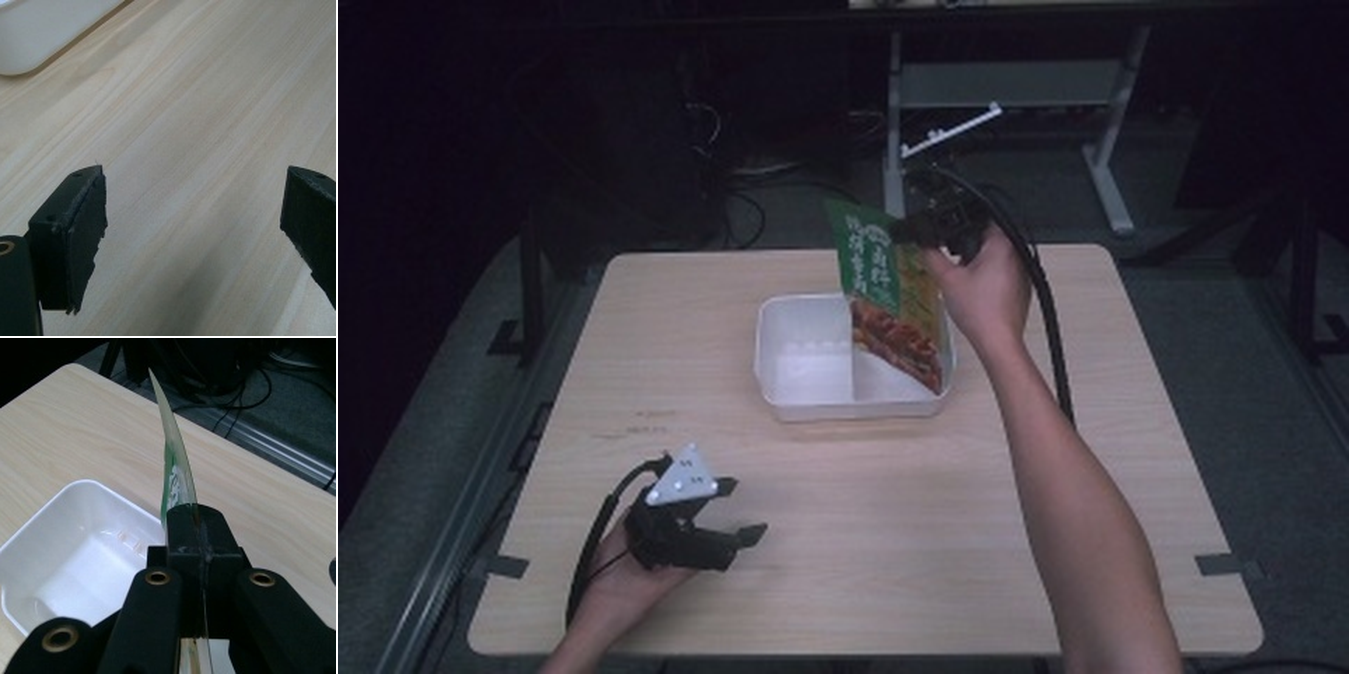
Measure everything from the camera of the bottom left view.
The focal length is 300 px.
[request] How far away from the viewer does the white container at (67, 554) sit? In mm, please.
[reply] 338 millimetres from the camera.
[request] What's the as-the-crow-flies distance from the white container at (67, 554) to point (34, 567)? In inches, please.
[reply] My estimate is 1.7 inches.
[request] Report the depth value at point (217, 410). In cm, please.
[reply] 139.4 centimetres or so.
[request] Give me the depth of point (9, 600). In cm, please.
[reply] Estimated at 28.0 centimetres.
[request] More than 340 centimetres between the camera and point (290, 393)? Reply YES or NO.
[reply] NO
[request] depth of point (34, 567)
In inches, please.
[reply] 11.9 inches, roughly.
